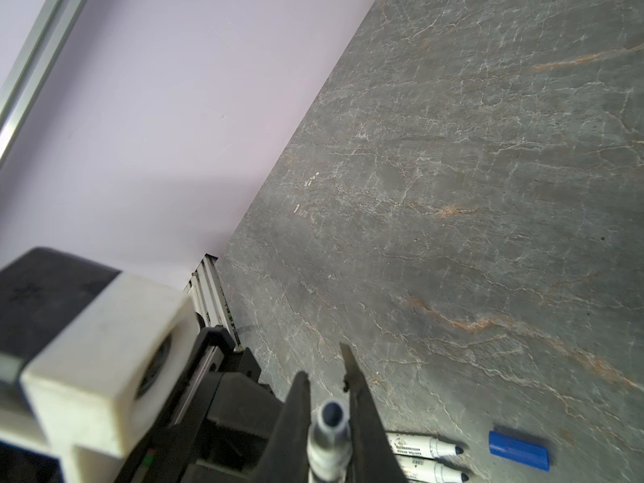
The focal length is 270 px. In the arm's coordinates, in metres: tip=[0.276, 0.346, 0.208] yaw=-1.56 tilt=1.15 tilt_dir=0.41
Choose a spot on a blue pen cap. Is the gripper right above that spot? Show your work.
Blue pen cap: at (527, 453)
Spot straight below the gripper: (324, 387)
Offset right in the picture ≈ 0.024 m
Offset up in the picture ≈ -0.033 m
Picture right, in the arm's axes = (cos(yaw), sin(yaw)) = (cos(-1.56), sin(-1.56)) = (0.011, -1.000)
Picture up, in the arm's axes = (-sin(yaw), cos(yaw)) = (1.000, 0.011)
Move = offset right · picture right + offset up · picture up = 0.024 · (0.011, -1.000) + (-0.033) · (1.000, 0.011) = (-0.033, -0.024) m
Target = tip + move = (0.276, 0.346) + (-0.033, -0.024) = (0.243, 0.322) m
Length of the move = √((-0.033)² + (-0.024)²) = 0.041 m
Lined up (within 0.02 m)? 0.041 ≥ 0.02, so no
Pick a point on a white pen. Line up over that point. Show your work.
White pen: at (425, 446)
Spot straight below the gripper: (324, 387)
Offset right in the picture ≈ -0.049 m, after correcting for the viewing angle (in raw pixels, the point is right of the landing spot)
Offset up in the picture ≈ -0.034 m
Picture right, in the arm's axes = (cos(yaw), sin(yaw)) = (cos(-1.56), sin(-1.56)) = (0.011, -1.000)
Picture up, in the arm's axes = (-sin(yaw), cos(yaw)) = (1.000, 0.011)
Move = offset right · picture right + offset up · picture up = -0.049 · (0.011, -1.000) + (-0.034) · (1.000, 0.011) = (-0.035, 0.049) m
Target = tip + move = (0.276, 0.346) + (-0.035, 0.049) = (0.241, 0.395) m
Length of the move = √((-0.035)² + 0.049²) = 0.060 m
Already lined up (within 0.02 m)? 0.060 ≥ 0.02, so no
